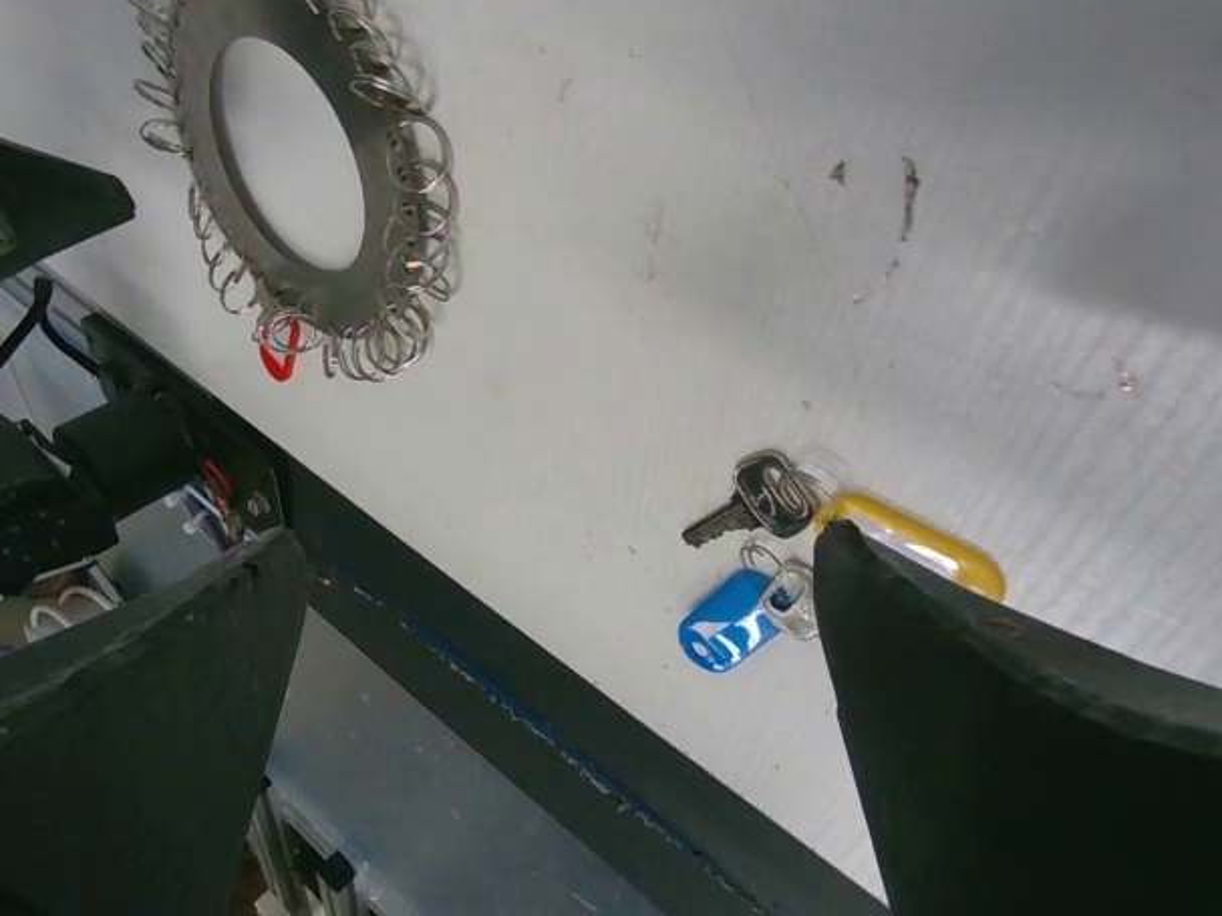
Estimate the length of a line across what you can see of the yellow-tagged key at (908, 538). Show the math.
Real size ≈ 4.5 cm
Edges: (826, 505), (1003, 577)
Apparent size = √((1003 − 826)² + (577 − 505)²) = 191 px
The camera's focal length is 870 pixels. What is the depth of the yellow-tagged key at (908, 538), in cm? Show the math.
Depth = focal length × real size / apparent size = 870 × 4.5 / 191 = 20.5 cm
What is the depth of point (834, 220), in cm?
19.3
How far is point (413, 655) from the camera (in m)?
0.46
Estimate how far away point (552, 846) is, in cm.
45.8
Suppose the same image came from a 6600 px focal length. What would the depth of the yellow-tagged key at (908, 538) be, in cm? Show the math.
Depth = focal length × real size / apparent size = 6600 × 4.5 / 191 = 155.5 cm
